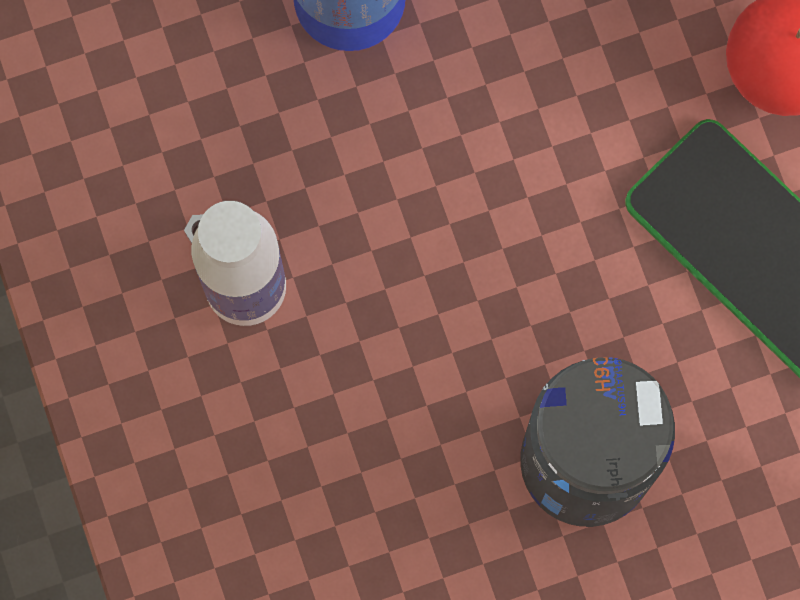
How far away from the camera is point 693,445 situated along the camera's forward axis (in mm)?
1347

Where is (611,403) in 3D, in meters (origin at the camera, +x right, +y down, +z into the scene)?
(0.099, 0.048, 1.216)

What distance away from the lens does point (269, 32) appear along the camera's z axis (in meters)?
1.391

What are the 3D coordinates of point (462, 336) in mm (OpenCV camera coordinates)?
(33, 19, 1358)

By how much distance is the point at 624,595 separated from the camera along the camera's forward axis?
1332 mm

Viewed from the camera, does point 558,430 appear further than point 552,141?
No

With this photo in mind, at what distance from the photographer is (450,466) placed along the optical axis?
1.345 m

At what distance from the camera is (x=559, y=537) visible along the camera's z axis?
1.338m

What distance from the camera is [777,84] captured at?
1332 mm

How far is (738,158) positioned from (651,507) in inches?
7.46

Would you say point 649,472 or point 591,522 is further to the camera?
point 591,522

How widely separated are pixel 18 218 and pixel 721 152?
0.371 m

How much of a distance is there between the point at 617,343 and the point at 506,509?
10.5 centimetres

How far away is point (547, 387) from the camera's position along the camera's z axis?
4.054 ft

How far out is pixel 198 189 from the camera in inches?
54.09
